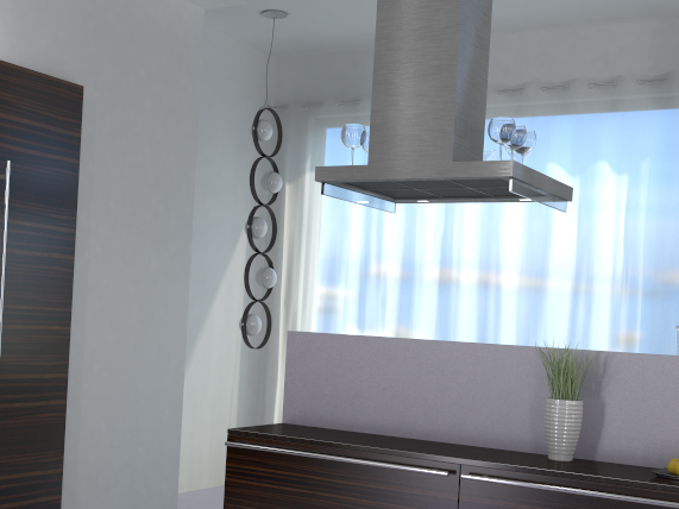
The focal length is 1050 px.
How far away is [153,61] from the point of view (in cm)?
605

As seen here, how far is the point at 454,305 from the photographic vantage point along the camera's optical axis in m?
7.87

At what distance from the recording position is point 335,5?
7336mm

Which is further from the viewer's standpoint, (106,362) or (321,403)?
(106,362)

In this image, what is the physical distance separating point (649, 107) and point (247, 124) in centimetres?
302

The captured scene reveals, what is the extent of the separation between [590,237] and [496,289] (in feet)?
2.46

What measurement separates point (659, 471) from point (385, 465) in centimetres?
102

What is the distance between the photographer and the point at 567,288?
7438mm

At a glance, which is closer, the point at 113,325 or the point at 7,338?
the point at 7,338

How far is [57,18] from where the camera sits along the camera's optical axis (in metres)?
5.36

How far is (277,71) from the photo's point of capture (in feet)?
29.0

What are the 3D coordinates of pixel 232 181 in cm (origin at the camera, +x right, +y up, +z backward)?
(-84, 57, -831)

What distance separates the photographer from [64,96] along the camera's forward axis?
531cm

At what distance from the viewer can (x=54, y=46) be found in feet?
17.5

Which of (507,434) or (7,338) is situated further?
(7,338)

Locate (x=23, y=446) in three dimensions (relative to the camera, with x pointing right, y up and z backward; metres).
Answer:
(-1.56, -0.95, -5.06)

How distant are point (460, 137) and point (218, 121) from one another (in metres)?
3.58

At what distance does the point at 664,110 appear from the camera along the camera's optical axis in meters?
7.28

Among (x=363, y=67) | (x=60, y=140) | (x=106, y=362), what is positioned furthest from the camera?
(x=363, y=67)

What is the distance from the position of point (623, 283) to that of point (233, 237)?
116 inches

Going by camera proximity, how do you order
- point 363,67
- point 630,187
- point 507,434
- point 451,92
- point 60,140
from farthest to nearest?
point 363,67 → point 630,187 → point 60,140 → point 451,92 → point 507,434

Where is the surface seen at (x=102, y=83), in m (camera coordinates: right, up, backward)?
(-1.27, 0.92, -5.66)

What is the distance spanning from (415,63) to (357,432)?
171 cm
